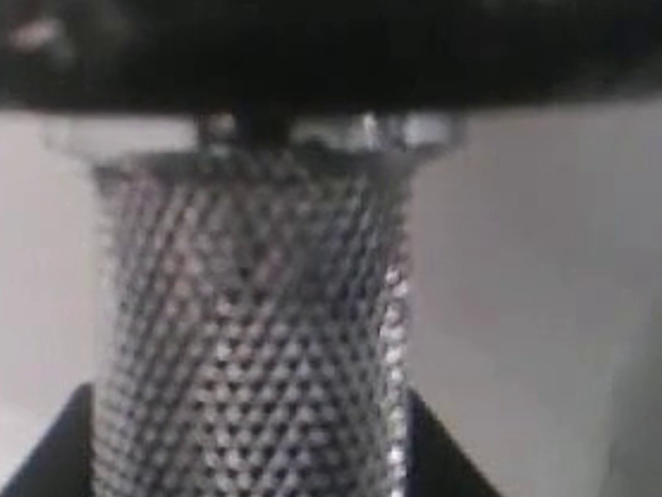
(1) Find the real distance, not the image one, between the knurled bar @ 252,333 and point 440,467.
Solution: Approx. 23 mm
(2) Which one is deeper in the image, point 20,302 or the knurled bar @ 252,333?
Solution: Point 20,302
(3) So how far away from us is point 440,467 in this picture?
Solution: Approx. 97 mm
